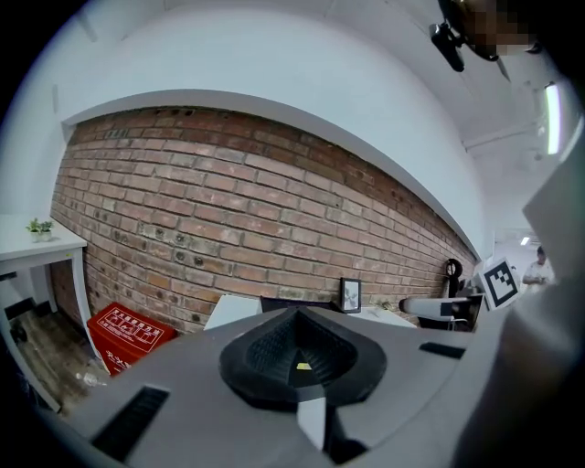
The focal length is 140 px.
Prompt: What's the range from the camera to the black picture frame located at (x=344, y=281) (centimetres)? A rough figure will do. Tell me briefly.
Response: 56 centimeters, roughly.

